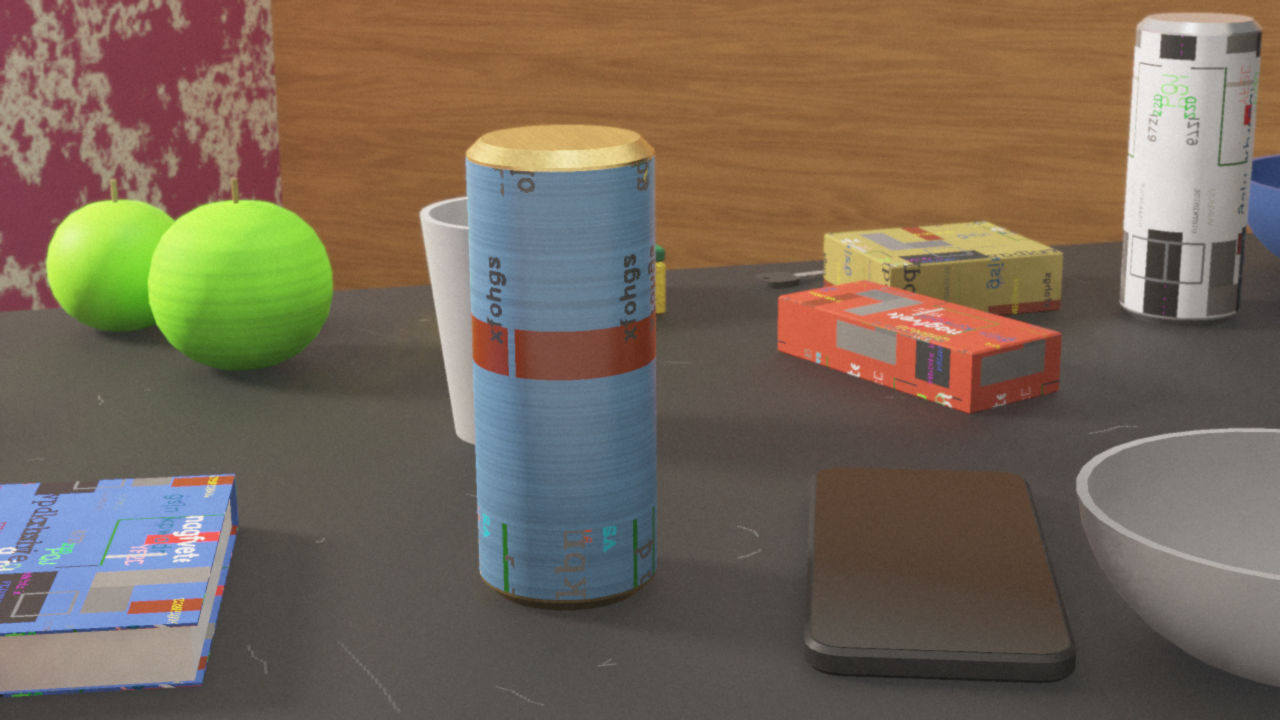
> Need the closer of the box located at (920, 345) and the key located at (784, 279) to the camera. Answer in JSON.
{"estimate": "box"}
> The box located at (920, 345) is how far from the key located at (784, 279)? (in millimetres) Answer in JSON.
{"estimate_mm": 192}
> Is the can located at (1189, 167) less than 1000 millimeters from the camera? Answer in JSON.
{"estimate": true}
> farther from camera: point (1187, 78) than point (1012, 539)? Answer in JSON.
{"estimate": true}
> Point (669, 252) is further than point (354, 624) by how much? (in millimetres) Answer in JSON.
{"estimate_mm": 3871}
